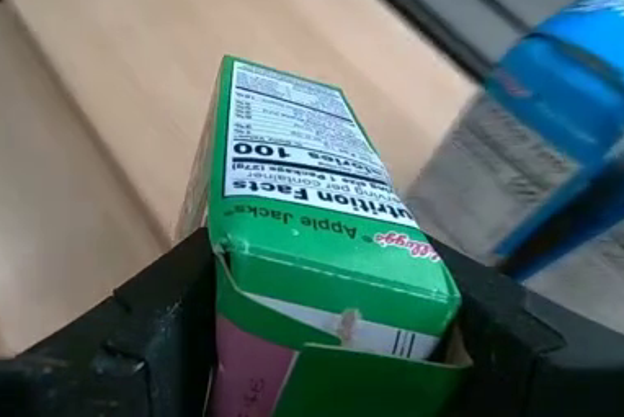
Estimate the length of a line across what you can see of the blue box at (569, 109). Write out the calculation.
Real size ~ 3.9 cm
Edge pixels: (512, 48), (609, 151)
Size in pixels = sqrt((609 - 512)**2 + (151 - 48)**2) = 141 px
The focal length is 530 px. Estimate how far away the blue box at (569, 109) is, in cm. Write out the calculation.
Distance = focal length * real size / size in pixels = 530 * 3.9 / 141 = 14.7 cm
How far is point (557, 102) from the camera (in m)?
0.15
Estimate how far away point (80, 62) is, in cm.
27.9
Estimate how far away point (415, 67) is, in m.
0.31
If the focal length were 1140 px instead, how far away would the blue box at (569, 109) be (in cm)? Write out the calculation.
Distance = focal length * real size / size in pixels = 1140 * 3.9 / 141 = 31.5 cm
